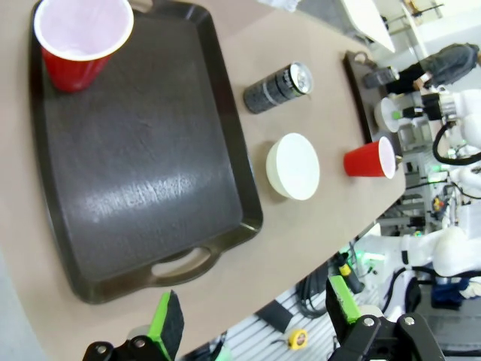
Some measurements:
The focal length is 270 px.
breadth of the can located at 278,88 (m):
0.049
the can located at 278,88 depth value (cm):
39.2
